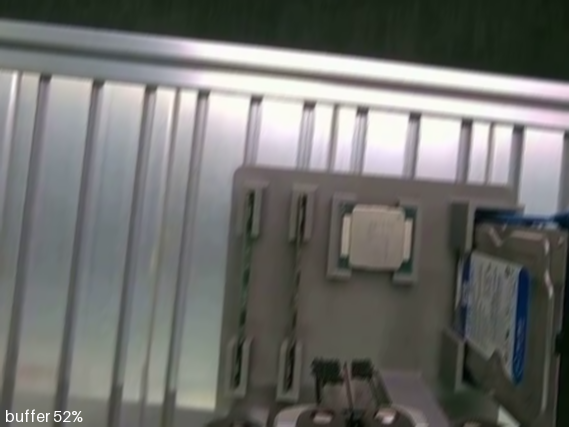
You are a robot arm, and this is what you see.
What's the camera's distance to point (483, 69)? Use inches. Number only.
46.9

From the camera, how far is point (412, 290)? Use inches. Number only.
14.2

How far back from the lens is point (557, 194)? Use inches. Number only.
14.3

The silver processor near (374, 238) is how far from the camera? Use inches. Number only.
13.8

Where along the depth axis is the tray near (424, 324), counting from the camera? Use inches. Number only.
14.3

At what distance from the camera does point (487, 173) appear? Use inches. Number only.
14.4

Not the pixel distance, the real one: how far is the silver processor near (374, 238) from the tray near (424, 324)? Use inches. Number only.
2.9

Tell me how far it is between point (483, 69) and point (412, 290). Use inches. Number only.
39.8

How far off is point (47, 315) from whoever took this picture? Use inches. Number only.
15.1

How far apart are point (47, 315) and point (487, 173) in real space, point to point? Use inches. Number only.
13.6

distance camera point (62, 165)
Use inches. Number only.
14.9

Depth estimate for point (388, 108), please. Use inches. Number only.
14.5

